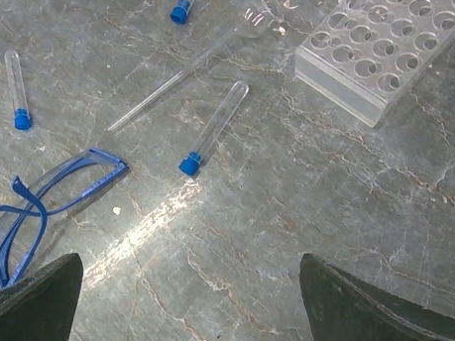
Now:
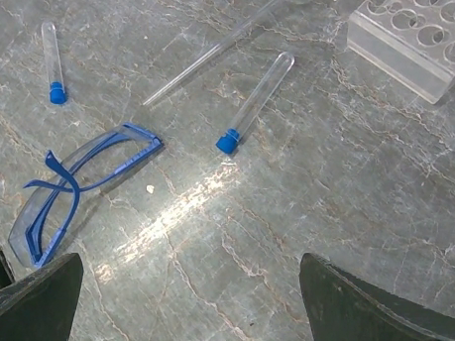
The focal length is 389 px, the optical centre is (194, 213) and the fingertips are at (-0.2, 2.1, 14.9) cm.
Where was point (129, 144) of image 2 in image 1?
[94, 168]
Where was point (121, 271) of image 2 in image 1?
[90, 291]
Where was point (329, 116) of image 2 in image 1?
[282, 139]
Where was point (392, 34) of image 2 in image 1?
[332, 66]
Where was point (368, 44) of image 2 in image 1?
[313, 74]
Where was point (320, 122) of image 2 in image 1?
[274, 144]
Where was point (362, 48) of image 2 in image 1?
[308, 77]
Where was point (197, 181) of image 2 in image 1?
[162, 202]
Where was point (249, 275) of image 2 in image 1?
[214, 289]
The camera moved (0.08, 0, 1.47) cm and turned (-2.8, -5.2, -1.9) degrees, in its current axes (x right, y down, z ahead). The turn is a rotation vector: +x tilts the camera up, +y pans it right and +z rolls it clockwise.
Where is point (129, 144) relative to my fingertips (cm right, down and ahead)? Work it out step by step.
Same point in image 1: (94, 168)
Lens distortion: small
Corrected for the turn = (94, 168) rotated by (2.8, 5.2, 1.9) degrees = (132, 147)
Shift in x = 132 - 129 = 3 px, too small to triangulate
Depth ~ 32.7 cm
Right of the camera = (x - centre x) * depth / focal length = (129 - 194) * 32.7 / 389 = -5.5 cm
Down from the camera = (y - centre y) * depth / focal length = (144 - 213) * 32.7 / 389 = -5.8 cm
From the fingertips = (right, down, depth) - fingertips = (-5.5, -5.8, 32.7) - (-0.2, 2.1, 14.9) = (-5.3, -7.9, 17.8) cm
Would the fingertips close on that exact spot? no
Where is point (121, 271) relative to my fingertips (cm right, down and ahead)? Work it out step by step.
Same point in image 1: (90, 291)
Lens distortion: small
Corrected for the turn = (90, 291) rotated by (2.8, 5.2, 1.9) degrees = (126, 267)
Shift in x = 126 - 121 = 5 px, too small to triangulate
Depth ~ 31.1 cm
Right of the camera = (x - centre x) * depth / focal length = (121 - 194) * 31.1 / 389 = -5.8 cm
Down from the camera = (y - centre y) * depth / focal length = (271 - 213) * 31.1 / 389 = 4.6 cm
From the fingertips = (right, down, depth) - fingertips = (-5.8, 4.6, 31.1) - (-0.2, 2.1, 14.9) = (-5.6, 2.5, 16.2) cm
Would the fingertips close on that exact spot? no
